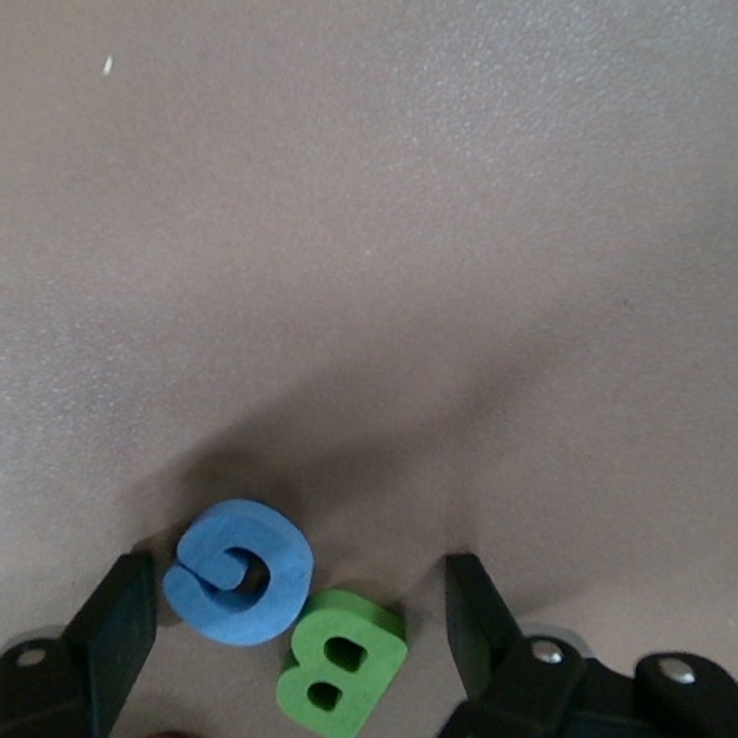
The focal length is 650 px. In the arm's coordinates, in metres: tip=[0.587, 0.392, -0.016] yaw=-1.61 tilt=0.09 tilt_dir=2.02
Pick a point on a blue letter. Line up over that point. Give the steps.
Blue letter: pixel (237, 571)
Spot straight below the gripper: (298, 575)
Gap right in the image ≈ -0.011 m
Gap up in the image ≈ 0.011 m
Image right, in the arm's axes = (cos(yaw), sin(yaw)) = (cos(-1.61), sin(-1.61)) = (-0.039, -0.999)
Image up, in the arm's axes = (-sin(yaw), cos(yaw)) = (0.999, -0.039)
Move = gap right × image right + gap up × image up = -0.011 × (-0.039, -0.999) + 0.011 × (0.999, -0.039) = (0.011, 0.011) m
Goal = tip + move = (0.587, 0.392) + (0.011, 0.011) = (0.598, 0.403) m
Length of the move = √(0.011² + 0.011²) = 0.016 m
Already lined up (within 0.02 m)? 0.016 < 0.02, so yes
